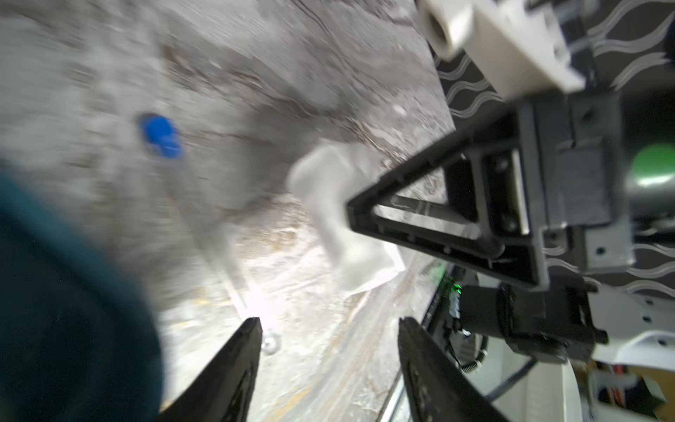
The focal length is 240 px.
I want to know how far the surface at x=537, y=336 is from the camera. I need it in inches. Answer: 11.1
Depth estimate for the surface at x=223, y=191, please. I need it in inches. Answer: 6.5
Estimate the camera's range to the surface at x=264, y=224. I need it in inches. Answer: 7.2
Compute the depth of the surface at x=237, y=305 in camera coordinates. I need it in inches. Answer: 6.3
